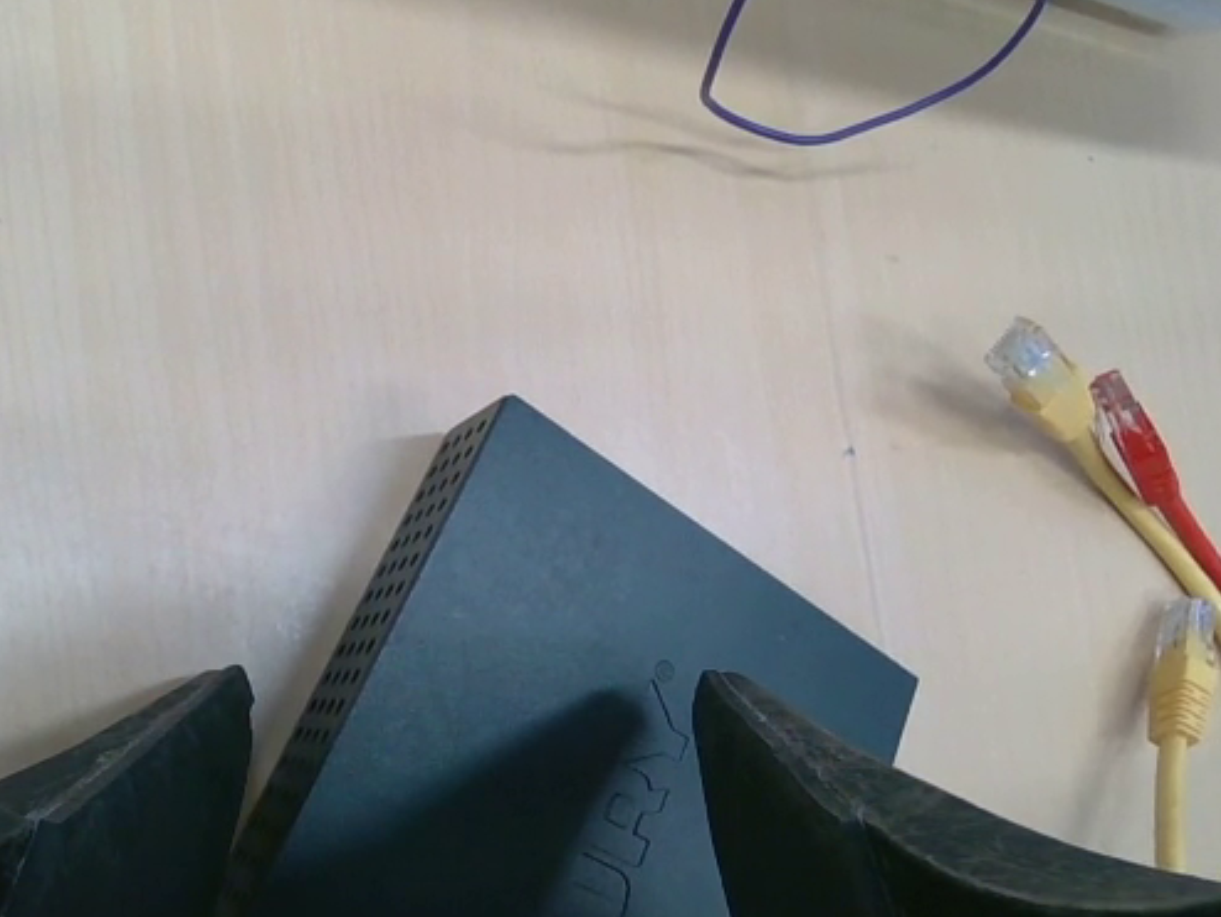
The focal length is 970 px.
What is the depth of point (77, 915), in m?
0.093
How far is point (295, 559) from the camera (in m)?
0.159
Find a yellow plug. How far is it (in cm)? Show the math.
Pixel: (1182, 683)
Edge pixels: (1154, 841), (1199, 598)
Size in pixels = √((1199 − 1154)² + (841 − 598)²) = 247 px
True size ≈ 6.6 cm
Depth = focal length × true size / size in pixels = 970 × 6.6 / 247 = 25.9 cm
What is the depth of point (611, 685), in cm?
15.0
